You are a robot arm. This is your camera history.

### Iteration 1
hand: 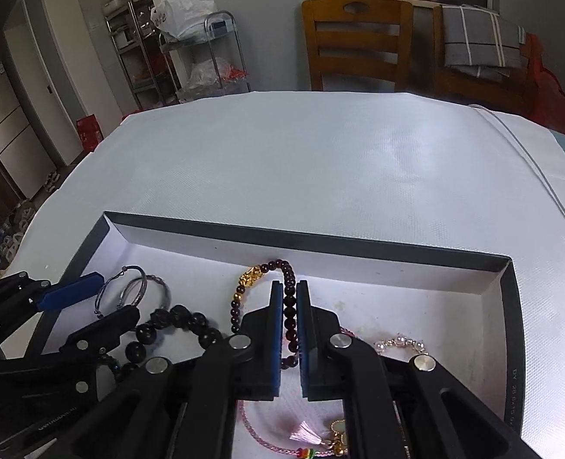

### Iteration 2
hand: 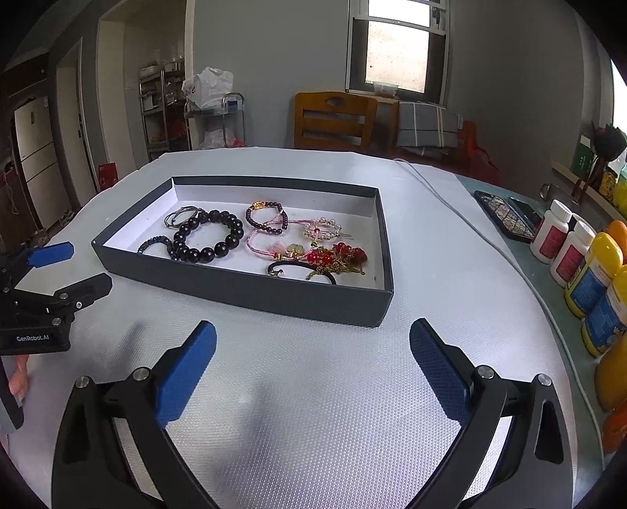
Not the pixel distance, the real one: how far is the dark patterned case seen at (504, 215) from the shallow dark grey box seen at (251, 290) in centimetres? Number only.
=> 42.6
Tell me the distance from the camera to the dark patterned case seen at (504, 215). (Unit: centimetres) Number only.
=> 32.1
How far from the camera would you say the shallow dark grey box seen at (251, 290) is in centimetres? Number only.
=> 16.6
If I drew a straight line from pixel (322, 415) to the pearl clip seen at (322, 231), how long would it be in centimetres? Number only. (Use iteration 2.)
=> 18.5
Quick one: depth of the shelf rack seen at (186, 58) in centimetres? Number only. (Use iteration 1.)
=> 102.8
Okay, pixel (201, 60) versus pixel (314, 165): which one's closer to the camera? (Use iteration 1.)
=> pixel (314, 165)
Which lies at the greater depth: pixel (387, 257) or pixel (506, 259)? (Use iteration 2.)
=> pixel (506, 259)
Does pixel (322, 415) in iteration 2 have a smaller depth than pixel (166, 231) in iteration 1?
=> Yes
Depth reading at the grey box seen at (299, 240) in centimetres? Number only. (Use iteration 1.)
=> 14.6
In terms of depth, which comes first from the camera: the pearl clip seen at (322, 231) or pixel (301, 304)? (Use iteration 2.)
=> pixel (301, 304)
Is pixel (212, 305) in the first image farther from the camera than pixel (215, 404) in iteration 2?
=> Yes
